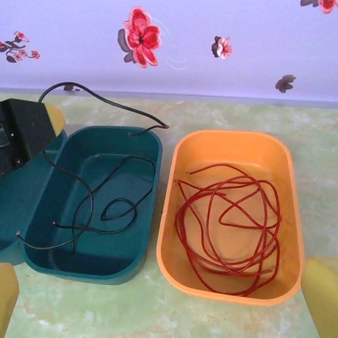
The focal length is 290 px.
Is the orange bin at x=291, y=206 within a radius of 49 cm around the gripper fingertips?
yes
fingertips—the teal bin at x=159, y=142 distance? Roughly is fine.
14 in
